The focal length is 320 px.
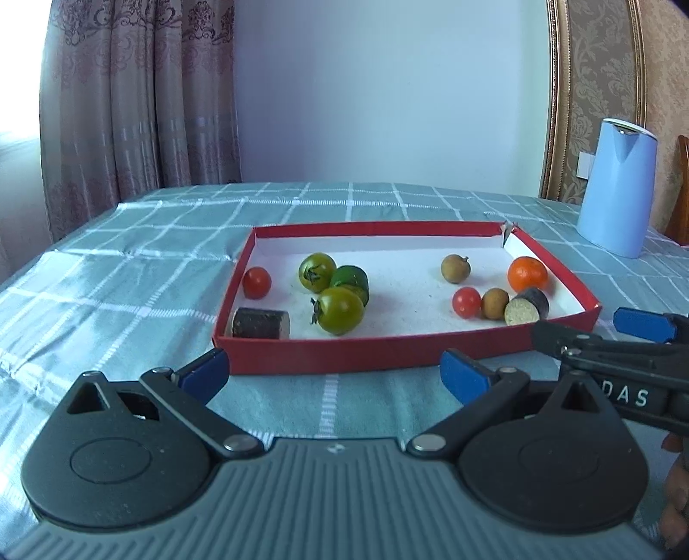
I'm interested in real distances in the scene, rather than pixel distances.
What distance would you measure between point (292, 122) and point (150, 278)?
42.24 inches

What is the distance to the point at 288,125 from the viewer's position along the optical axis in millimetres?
1203

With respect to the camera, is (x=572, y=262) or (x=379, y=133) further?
(x=379, y=133)

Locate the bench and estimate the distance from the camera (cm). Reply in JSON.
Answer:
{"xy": [129, 276], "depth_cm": 31.6}

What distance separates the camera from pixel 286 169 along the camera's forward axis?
4.256ft

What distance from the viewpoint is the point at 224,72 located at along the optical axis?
1117 millimetres

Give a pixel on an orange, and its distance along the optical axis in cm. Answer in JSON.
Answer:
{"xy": [527, 274], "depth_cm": 27.4}

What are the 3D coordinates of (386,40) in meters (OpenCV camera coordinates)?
(0.184, -0.844, 0.938)

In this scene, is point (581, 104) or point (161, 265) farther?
point (581, 104)

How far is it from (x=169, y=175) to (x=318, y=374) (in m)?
1.032

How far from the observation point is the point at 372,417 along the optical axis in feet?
0.585

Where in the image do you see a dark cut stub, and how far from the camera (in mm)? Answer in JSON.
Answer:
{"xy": [260, 324], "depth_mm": 214}

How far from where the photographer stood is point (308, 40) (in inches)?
39.77

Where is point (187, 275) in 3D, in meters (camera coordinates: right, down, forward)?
(-0.159, 0.003, 0.321)

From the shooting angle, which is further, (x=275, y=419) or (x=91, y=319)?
(x=91, y=319)

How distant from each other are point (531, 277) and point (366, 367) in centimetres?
19.2

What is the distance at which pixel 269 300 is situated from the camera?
283 millimetres

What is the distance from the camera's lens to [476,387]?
0.098m

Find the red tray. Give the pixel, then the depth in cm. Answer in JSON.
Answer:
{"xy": [387, 362], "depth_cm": 20.4}

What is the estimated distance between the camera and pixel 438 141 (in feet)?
3.488

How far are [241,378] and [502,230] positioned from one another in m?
0.347

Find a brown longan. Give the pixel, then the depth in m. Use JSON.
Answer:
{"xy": [455, 269], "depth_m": 0.298}

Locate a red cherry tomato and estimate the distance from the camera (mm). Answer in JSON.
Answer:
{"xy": [256, 283], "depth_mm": 276}
